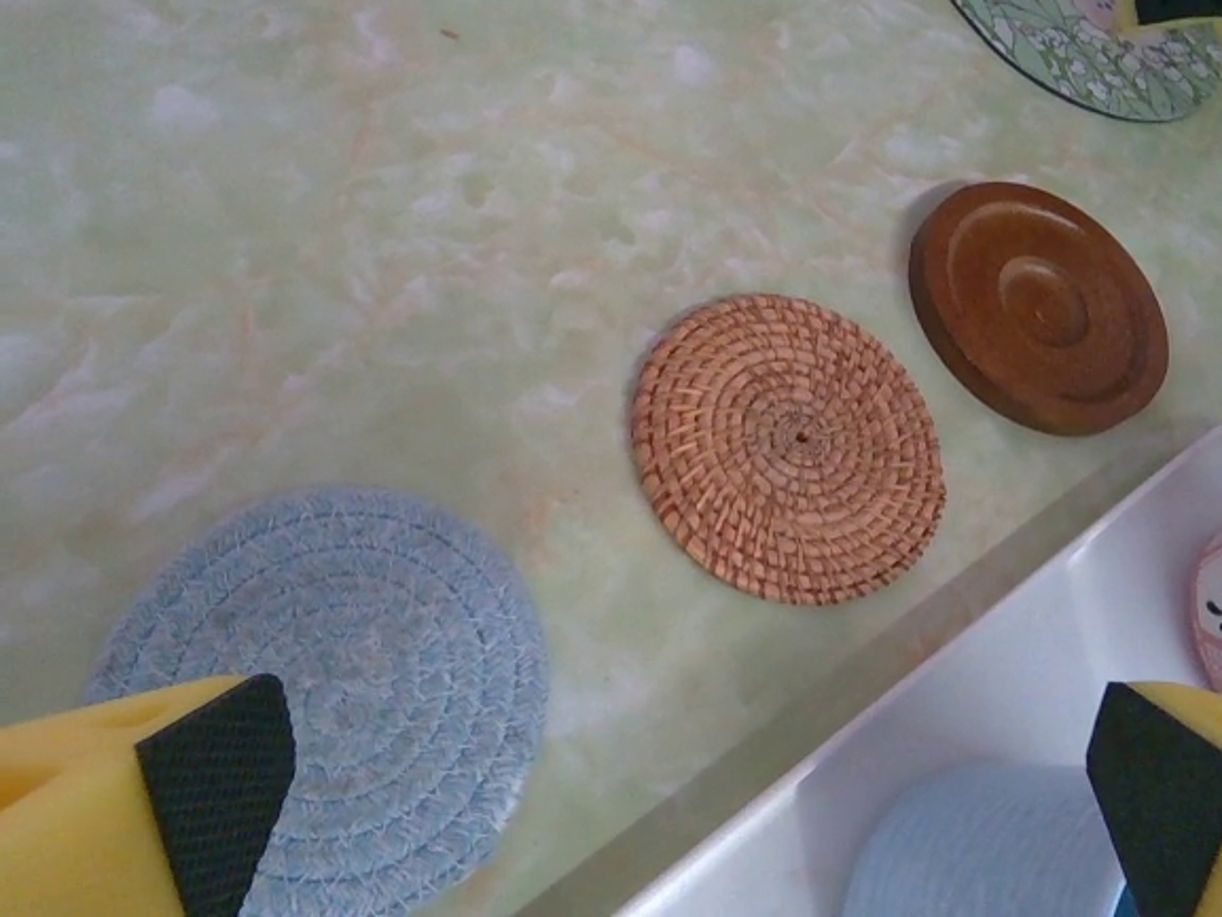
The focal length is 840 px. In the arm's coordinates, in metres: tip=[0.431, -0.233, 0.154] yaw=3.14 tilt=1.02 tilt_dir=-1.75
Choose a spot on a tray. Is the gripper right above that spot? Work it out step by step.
Tray: pixel (1017, 685)
Going straight down, the gripper lands at: (541, 762)
Error right in the image ≈ 0.144 m
Error up in the image ≈ 0.026 m
Image right, in the arm's axes = (cos(yaw), sin(yaw)) = (cos(3.14), sin(3.14)) = (-1.000, 0.002)
Image up, in the arm's axes = (-sin(yaw), cos(yaw)) = (-0.002, -1.000)
Move = error right × image right + error up × image up = 0.144 × (-1.000, 0.002) + 0.026 × (-0.002, -1.000) = (-0.144, -0.026) m
Target = tip + move = (0.431, -0.233) + (-0.144, -0.026) = (0.287, -0.259) m
Distance to move = √((-0.144)² + (-0.026)²) = 0.146 m
Lined up (within 0.02 m)? 0.146 ≥ 0.02, so no
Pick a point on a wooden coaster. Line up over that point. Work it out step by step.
Wooden coaster: pixel (1038, 306)
Going straight down, the gripper lands at: (541, 762)
Error right in the image ≈ 0.177 m
Error up in the image ≈ 0.170 m
Image right, in the arm's axes = (cos(yaw), sin(yaw)) = (cos(3.14), sin(3.14)) = (-1.000, 0.002)
Image up, in the arm's axes = (-sin(yaw), cos(yaw)) = (-0.002, -1.000)
Move = error right × image right + error up × image up = 0.177 × (-1.000, 0.002) + 0.170 × (-0.002, -1.000) = (-0.177, -0.170) m
Target = tip + move = (0.431, -0.233) + (-0.177, -0.170) = (0.254, -0.403) m
Distance to move = √((-0.177)² + (-0.170)²) = 0.245 m
Lined up before the move (within 0.02 m)? 0.245 ≥ 0.02, so no
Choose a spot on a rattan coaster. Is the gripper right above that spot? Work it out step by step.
Rattan coaster: pixel (788, 445)
Going straight down, the gripper lands at: (541, 762)
Error right in the image ≈ 0.070 m
Error up in the image ≈ 0.096 m
Image right, in the arm's axes = (cos(yaw), sin(yaw)) = (cos(3.14), sin(3.14)) = (-1.000, 0.002)
Image up, in the arm's axes = (-sin(yaw), cos(yaw)) = (-0.002, -1.000)
Move = error right × image right + error up × image up = 0.070 × (-1.000, 0.002) + 0.096 × (-0.002, -1.000) = (-0.070, -0.096) m
Target = tip + move = (0.431, -0.233) + (-0.070, -0.096) = (0.361, -0.329) m
Distance to move = √((-0.070)² + (-0.096)²) = 0.119 m
Lined up (within 0.02 m)? 0.119 ≥ 0.02, so no
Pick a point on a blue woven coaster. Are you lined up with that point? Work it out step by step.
Blue woven coaster: pixel (318, 685)
Going straight down, the gripper lands at: (541, 762)
Error right in the image ≈ -0.056 m
Error up in the image ≈ 0.014 m
Image right, in the arm's axes = (cos(yaw), sin(yaw)) = (cos(3.14), sin(3.14)) = (-1.000, 0.002)
Image up, in the arm's axes = (-sin(yaw), cos(yaw)) = (-0.002, -1.000)
Move = error right × image right + error up × image up = -0.056 × (-1.000, 0.002) + 0.014 × (-0.002, -1.000) = (0.056, -0.014) m
Target = tip + move = (0.431, -0.233) + (0.056, -0.014) = (0.487, -0.247) m
Distance to move = √(0.056² + (-0.014)²) = 0.058 m
Lined up (within 0.02 m)? 0.058 ≥ 0.02, so no
